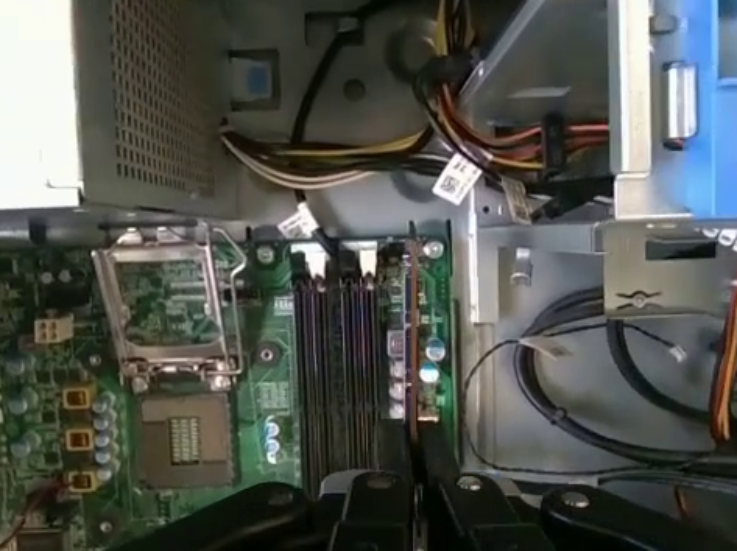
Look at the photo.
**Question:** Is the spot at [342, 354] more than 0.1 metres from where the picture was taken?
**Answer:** Yep.

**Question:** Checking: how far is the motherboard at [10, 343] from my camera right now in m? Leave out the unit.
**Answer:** 0.267

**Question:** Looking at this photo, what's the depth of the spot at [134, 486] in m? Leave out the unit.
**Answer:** 0.272

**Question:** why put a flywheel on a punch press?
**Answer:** It stores energy between strokes and releases it during the punch, so a smaller motor can do the job.

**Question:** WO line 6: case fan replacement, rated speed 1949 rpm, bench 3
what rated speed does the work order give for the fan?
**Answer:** The work order gives a rated speed of 1949 rpm.

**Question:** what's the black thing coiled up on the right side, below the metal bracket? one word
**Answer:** Cable

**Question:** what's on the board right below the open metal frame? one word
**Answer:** Socket

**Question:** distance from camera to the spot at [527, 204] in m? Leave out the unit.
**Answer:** 0.237

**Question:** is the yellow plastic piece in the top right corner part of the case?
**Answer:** The plastic piece in the top right corner is blue, not yellow.

